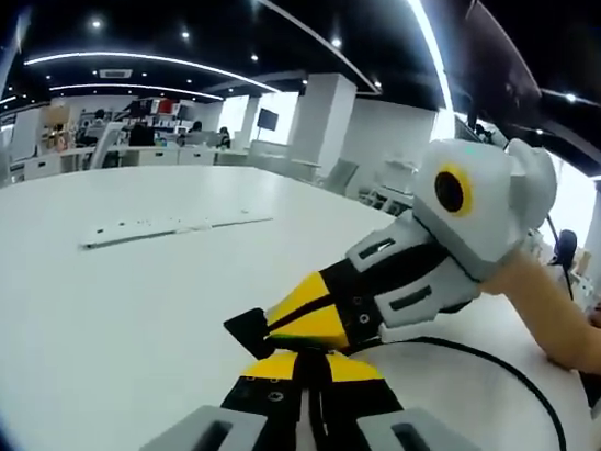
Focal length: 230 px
What's the range from the camera to the spot at (202, 61)? Use cm. Round it. Format: JSON
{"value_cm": 384}
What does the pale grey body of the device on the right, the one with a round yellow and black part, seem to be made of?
It seems to be made of plastic.
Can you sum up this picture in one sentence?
A hand-held gripper device with yellow and black fingertips is over a large white table in an open office, with a thin white strip lying on the table.
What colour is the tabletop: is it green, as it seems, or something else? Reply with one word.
White
